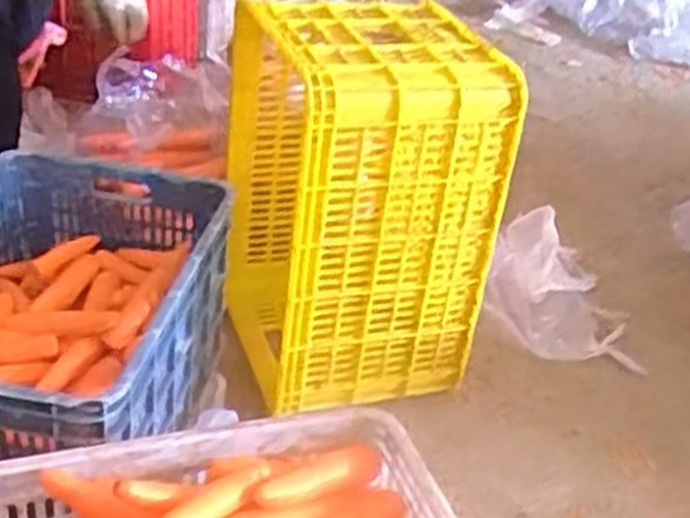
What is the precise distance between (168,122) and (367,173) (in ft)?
1.567

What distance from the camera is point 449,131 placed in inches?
47.15

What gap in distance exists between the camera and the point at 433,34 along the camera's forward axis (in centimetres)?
134.6

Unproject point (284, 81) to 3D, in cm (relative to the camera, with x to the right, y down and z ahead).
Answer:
(-9.1, -26.7, 142.1)

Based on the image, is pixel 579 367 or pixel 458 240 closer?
pixel 458 240

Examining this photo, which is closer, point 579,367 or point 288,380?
point 288,380

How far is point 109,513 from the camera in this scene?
2.755 feet

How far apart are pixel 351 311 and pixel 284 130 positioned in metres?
0.349

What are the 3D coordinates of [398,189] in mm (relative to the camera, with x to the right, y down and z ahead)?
(70, -89, 1219)

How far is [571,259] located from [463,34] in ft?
2.097

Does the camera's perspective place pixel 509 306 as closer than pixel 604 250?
Yes

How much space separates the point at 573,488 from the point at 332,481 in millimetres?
537

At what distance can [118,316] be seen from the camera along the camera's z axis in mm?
1230

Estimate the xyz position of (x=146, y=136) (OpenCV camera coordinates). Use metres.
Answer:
(-0.319, -0.197, 1.516)

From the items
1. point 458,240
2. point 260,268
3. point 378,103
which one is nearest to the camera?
point 378,103

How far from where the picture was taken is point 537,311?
165.7 centimetres

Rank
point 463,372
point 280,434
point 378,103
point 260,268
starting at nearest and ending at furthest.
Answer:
point 280,434 < point 378,103 < point 463,372 < point 260,268

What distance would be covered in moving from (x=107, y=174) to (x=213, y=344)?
12.17 inches

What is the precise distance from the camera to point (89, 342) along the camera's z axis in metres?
1.221

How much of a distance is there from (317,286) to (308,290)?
0.013m

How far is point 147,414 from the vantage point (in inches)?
44.13

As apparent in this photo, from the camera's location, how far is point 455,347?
141.2cm

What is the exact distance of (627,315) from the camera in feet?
5.653
